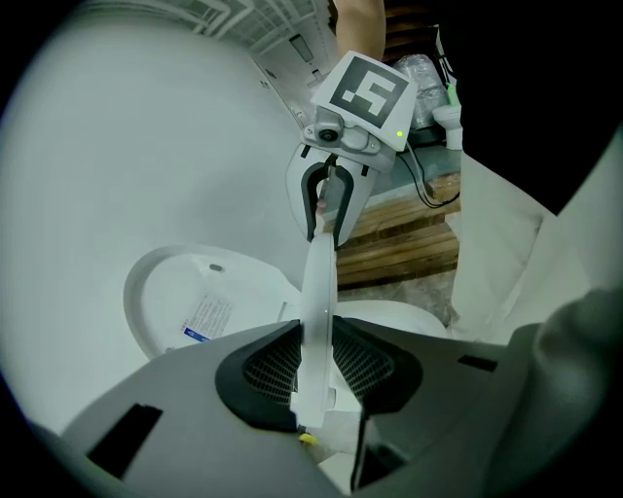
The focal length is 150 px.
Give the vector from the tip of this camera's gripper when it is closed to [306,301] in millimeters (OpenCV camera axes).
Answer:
(-14, -7, 10)

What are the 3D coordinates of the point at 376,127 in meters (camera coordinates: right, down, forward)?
(0.056, -0.107, 0.104)

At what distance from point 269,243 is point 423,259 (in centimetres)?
93.6

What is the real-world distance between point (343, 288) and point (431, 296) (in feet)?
1.964

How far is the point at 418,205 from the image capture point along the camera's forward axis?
3.202ft

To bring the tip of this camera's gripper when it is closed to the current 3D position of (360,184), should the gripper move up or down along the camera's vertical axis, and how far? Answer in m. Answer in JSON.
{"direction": "up", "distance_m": 0.123}

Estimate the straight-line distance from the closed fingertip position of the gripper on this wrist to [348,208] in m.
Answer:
0.115

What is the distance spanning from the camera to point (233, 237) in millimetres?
552

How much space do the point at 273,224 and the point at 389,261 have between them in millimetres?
791

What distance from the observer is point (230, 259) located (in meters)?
0.430

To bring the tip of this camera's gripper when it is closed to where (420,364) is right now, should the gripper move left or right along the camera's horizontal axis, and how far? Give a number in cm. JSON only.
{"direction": "right", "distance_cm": 3.4}

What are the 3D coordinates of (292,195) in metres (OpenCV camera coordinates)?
(-0.024, -0.060, 0.162)

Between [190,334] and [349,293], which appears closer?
[190,334]

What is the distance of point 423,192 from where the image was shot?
3.356ft

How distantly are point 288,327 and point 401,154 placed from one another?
7.123 feet

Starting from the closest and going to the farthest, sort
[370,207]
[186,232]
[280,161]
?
[186,232], [280,161], [370,207]

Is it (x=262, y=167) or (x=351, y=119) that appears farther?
(x=262, y=167)

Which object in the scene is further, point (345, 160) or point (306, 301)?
point (345, 160)

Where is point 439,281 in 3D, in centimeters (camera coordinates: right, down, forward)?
(78.5, 21.7, 73.5)

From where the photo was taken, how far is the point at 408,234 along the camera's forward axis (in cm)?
97.1

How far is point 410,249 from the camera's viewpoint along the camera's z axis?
2.938ft

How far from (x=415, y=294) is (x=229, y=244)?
40.95 inches

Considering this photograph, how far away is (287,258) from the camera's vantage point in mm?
832

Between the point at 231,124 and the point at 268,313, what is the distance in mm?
1020

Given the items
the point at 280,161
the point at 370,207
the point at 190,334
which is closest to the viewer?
the point at 190,334

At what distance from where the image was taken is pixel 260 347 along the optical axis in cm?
6.3

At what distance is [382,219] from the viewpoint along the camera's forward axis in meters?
1.087
